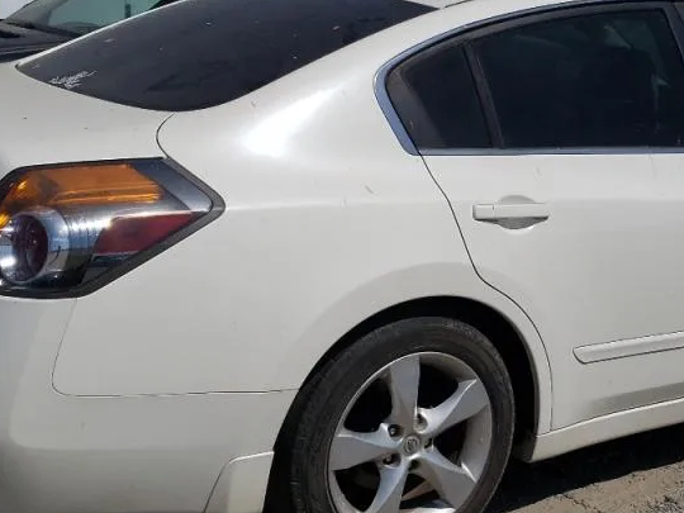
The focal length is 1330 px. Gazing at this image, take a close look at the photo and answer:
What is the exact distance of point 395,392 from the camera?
3.36 meters

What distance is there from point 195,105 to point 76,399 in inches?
33.0

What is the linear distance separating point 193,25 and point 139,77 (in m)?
0.41

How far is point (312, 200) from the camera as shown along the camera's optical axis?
3196mm

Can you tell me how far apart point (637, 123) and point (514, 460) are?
1.14 metres

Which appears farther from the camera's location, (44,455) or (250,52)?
(250,52)

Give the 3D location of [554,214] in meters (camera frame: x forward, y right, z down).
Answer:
(3.54, 0.57, -0.11)

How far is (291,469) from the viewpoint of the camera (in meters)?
3.25

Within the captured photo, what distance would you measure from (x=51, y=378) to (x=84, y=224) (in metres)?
0.34

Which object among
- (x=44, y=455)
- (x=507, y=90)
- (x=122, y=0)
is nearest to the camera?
(x=44, y=455)

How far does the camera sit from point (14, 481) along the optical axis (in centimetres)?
302

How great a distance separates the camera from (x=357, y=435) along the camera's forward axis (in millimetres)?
3351

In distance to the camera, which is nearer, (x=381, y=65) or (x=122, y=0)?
(x=381, y=65)

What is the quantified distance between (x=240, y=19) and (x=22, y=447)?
158cm

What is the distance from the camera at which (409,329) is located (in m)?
3.33

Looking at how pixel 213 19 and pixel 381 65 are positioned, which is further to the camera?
pixel 213 19

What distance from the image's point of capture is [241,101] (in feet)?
11.0

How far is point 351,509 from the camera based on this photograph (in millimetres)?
3394

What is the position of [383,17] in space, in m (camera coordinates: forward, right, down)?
(3.72, 0.12, -0.66)

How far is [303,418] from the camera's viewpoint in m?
3.23

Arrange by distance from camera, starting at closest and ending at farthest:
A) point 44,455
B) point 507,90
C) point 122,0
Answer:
point 44,455 → point 507,90 → point 122,0

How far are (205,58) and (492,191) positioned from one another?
90 centimetres

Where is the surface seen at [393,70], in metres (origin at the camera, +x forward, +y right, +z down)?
(3.49, 0.14, -0.49)
